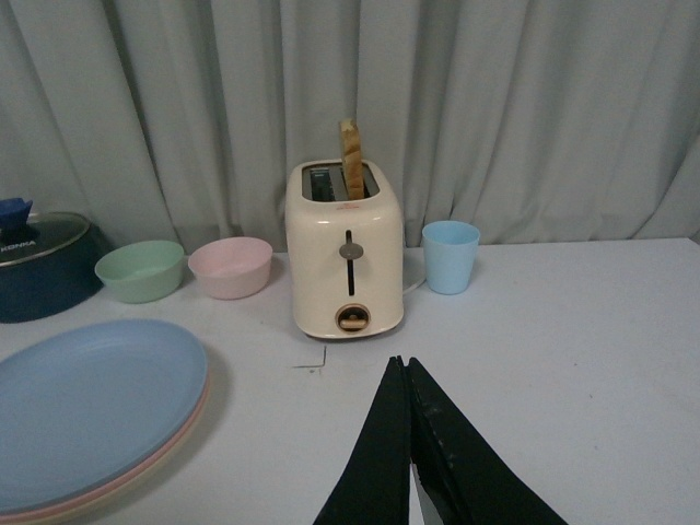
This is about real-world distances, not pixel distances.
1. how far is it the spot at (439, 101) to the spot at (44, 42)
49.9 centimeters
2. Estimate the distance from the camera to the spot at (520, 54).
56.0 centimeters
3. Give the depth of the spot at (272, 424) relative to the camera.
41.1 centimeters
4. Tell me the distance between the camera and the spot at (439, 101).
59.7 centimeters
5. Depth of the spot at (567, 378) from the viewer?
46.0 centimeters
6. Distance from the spot at (673, 319) to the spot at (272, 424)?
50.7 centimeters
